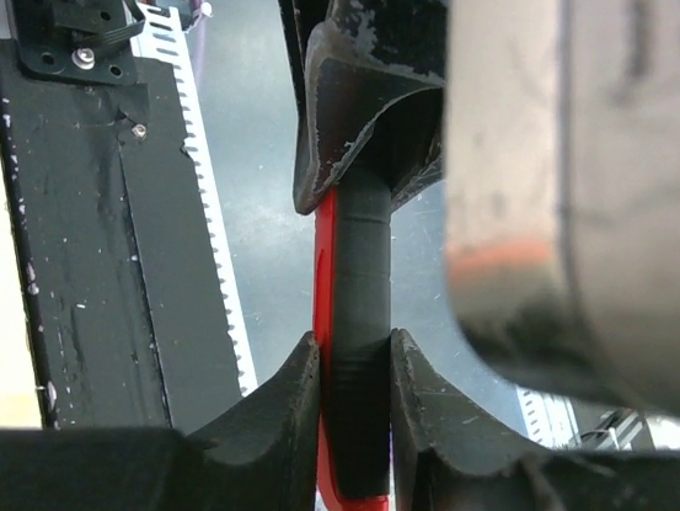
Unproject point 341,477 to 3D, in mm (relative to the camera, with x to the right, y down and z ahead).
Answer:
(0, 54, 128)

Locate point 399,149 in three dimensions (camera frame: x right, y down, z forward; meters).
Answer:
(0.015, -0.027, 0.137)

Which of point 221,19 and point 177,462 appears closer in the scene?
point 177,462

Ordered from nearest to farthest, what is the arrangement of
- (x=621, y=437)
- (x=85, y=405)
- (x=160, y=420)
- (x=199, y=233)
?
(x=621, y=437) → (x=85, y=405) → (x=160, y=420) → (x=199, y=233)

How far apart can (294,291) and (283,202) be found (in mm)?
73

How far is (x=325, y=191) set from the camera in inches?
5.73

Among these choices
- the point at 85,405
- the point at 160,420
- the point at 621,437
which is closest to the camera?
the point at 621,437

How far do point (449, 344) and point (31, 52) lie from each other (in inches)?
16.61

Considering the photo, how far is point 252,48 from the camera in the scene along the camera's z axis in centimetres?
45.4

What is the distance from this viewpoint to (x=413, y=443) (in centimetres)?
7.7

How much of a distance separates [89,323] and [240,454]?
303 mm

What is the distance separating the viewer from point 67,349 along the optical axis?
0.985 ft

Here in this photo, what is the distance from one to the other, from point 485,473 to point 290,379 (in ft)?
0.186

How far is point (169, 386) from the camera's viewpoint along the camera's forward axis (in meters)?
0.328

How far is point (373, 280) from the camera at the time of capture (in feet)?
0.458

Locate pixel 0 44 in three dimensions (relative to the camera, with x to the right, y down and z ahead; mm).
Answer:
(-199, -123, 318)

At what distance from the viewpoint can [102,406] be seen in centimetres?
30.4

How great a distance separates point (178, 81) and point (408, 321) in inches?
11.29

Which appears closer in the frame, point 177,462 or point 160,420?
point 177,462

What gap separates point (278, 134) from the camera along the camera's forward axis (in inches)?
17.66

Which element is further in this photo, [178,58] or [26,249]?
[178,58]

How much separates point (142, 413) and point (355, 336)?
0.230m

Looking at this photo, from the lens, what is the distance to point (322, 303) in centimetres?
14.3
